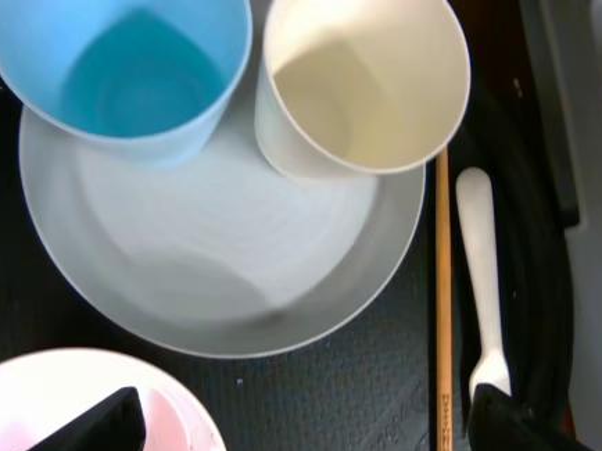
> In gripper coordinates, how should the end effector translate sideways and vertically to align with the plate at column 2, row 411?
left by 0.123 m, then down by 0.064 m
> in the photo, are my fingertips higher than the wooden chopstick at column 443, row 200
no
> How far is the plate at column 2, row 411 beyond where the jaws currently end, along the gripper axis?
0.061 m
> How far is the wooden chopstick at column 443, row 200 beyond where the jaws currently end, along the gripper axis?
0.167 m
